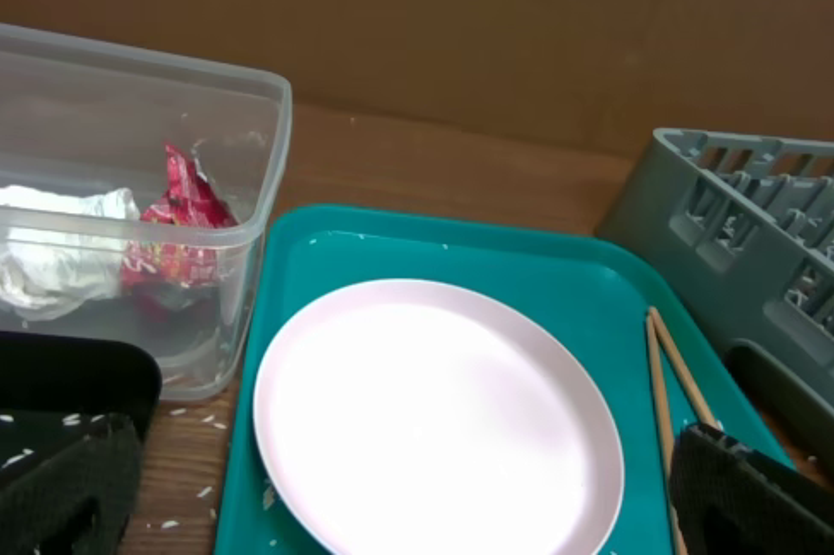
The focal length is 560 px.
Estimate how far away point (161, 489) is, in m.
0.239
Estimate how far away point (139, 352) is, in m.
0.233
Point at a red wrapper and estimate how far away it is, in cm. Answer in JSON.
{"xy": [161, 265], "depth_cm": 22.5}
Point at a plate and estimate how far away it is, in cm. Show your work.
Position in the image: (438, 436)
Edges: (253, 417), (610, 417)
Apparent span = 610 − 253 = 357 px
Real span ≈ 18.4 cm
Depth = focal length × real span ÷ apparent span = 560 × 18.4 ÷ 357 = 28.9 cm
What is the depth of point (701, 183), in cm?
41.2
